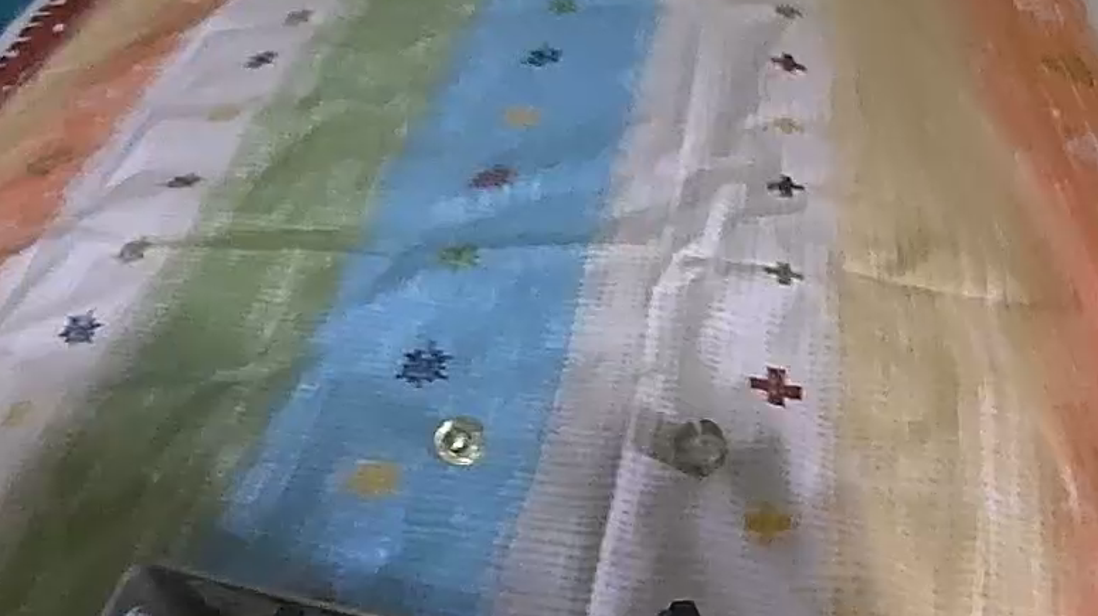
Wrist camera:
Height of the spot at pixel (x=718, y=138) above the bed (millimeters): 0
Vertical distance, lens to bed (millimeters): 256
